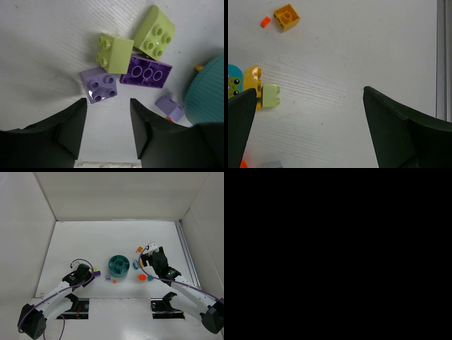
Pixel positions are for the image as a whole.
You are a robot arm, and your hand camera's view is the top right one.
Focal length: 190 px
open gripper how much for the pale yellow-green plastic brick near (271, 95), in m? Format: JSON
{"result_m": 0.021}

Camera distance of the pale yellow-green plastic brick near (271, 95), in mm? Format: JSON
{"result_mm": 251}

